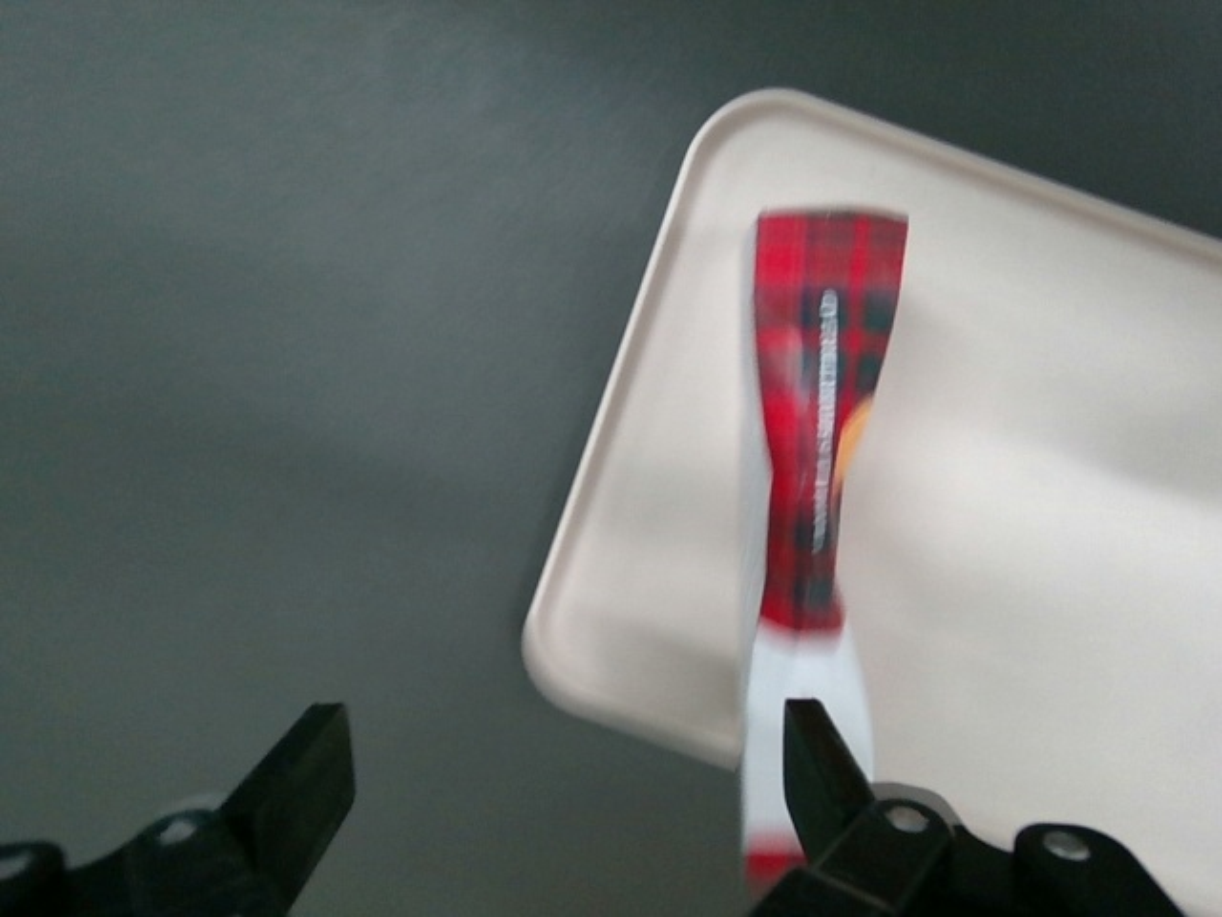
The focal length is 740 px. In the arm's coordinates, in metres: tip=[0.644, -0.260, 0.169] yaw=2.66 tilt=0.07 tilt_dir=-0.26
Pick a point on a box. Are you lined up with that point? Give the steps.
Box: pixel (827, 461)
Where the gripper would land: (611, 525)
Error right in the picture ~ 0.068 m
Error up in the picture ~ 0.045 m
Picture right, in the arm's axes = (cos(yaw), sin(yaw)) = (cos(2.66), sin(2.66)) = (-0.886, 0.463)
Picture up, in the arm's axes = (-sin(yaw), cos(yaw)) = (-0.463, -0.886)
Move = error right * picture right + error up * picture up = 0.068 * (-0.886, 0.463) + 0.045 * (-0.463, -0.886) = (-0.081, -0.008) m
Goal = tip + move = (0.644, -0.260) + (-0.081, -0.008) = (0.563, -0.268) m
Length of the move = sqrt((-0.081)**2 + (-0.008)**2) = 0.081 m
Lined up (within 0.02 m)? 0.081 >= 0.02, so no
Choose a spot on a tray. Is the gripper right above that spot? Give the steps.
Tray: pixel (1070, 480)
Where the gripper would land: (611, 525)
Error right in the picture ~ 0.187 m
Error up in the picture ~ 0.020 m
Picture right, in the arm's axes = (cos(yaw), sin(yaw)) = (cos(2.66), sin(2.66)) = (-0.886, 0.463)
Picture up, in the arm's axes = (-sin(yaw), cos(yaw)) = (-0.463, -0.886)
Move = error right * picture right + error up * picture up = 0.187 * (-0.886, 0.463) + 0.020 * (-0.463, -0.886) = (-0.175, 0.069) m
Goal = tip + move = (0.644, -0.260) + (-0.175, 0.069) = (0.469, -0.191) m
Length of the move = sqrt((-0.175)**2 + 0.069**2) = 0.188 m
Lined up (within 0.02 m)? 0.188 >= 0.02, so no
